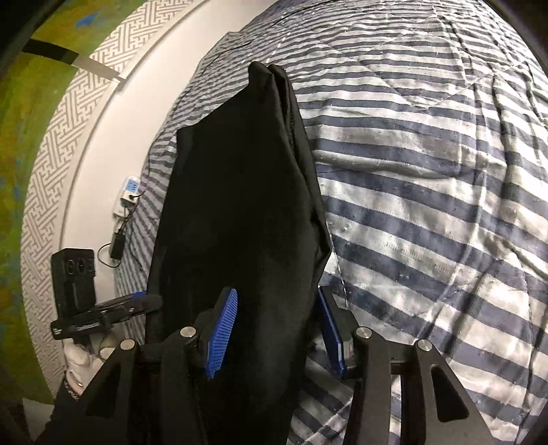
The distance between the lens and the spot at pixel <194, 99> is 43.8 centimetres.
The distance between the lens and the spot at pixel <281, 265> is 12.8 centimetres.
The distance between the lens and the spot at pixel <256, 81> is 20.2 centimetres.
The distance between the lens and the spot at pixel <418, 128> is 11.1 centimetres.
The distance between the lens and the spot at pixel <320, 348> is 11.9 centimetres.
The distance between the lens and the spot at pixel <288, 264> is 12.7 centimetres.
